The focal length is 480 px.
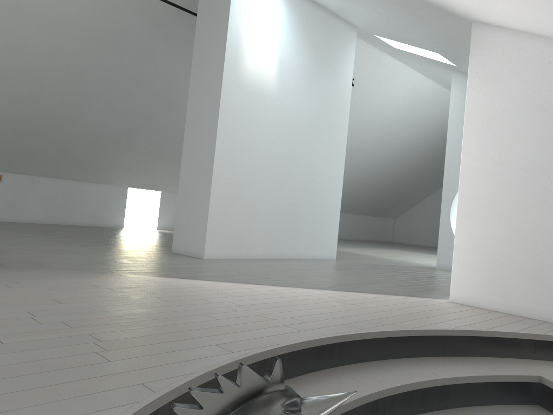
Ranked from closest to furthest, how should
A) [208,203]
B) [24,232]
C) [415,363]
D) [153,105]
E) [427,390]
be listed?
[427,390] → [415,363] → [208,203] → [24,232] → [153,105]

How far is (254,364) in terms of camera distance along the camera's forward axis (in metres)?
2.15

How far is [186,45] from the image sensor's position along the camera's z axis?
7.83m

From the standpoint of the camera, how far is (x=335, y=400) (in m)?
0.87

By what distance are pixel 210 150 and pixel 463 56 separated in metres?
3.66

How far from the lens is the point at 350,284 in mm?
4845

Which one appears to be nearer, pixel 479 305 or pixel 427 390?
pixel 427 390

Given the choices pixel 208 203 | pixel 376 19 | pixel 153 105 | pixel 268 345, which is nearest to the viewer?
pixel 268 345

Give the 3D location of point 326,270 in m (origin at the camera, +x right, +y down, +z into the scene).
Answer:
(0.63, 0.96, 5.96)

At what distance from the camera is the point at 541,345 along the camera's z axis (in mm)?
3243

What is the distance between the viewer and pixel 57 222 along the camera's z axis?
957 centimetres

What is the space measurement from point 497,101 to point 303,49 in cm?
342

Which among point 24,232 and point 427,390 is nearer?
point 427,390

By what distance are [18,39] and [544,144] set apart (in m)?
6.67

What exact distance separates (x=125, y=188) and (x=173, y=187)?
1.15 meters

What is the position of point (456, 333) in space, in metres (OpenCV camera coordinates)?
(1.17, 0.92, 3.12)

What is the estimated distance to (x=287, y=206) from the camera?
688 cm

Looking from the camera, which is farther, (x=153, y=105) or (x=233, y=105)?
(x=153, y=105)

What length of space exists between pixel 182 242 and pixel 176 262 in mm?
950

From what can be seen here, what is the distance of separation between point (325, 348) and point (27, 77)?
6733 mm

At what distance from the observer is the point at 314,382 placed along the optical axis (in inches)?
93.1

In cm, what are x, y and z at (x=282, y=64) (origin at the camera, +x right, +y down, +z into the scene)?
(9, -180, 669)

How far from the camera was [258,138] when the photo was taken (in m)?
6.42
